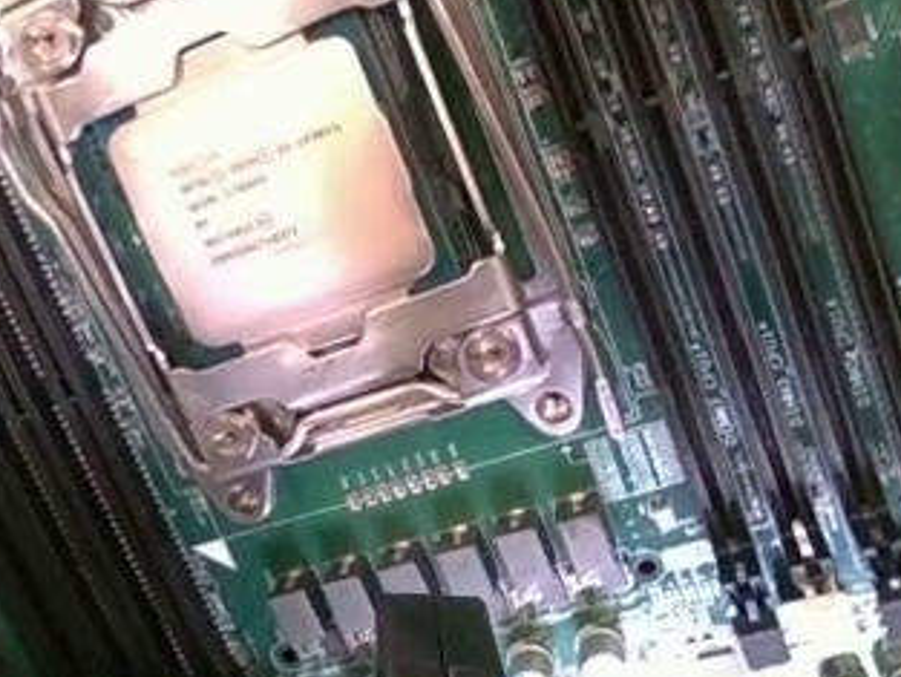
- distance from camera to the cpu?
[1] 3 inches [2] 7 inches [3] 2 inches
- 2
